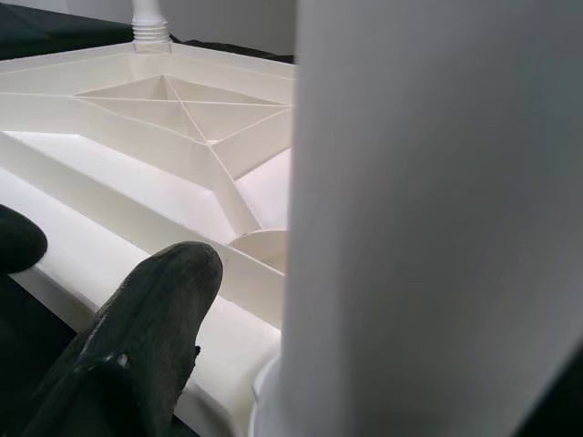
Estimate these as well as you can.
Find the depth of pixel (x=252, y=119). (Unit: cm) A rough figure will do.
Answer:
29 cm
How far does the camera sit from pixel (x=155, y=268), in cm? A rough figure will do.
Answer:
7 cm
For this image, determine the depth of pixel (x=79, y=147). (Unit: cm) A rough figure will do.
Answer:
28 cm
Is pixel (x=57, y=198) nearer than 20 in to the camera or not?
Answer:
Yes
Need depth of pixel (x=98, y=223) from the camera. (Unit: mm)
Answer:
180 mm
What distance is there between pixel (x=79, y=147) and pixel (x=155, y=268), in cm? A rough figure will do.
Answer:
25 cm
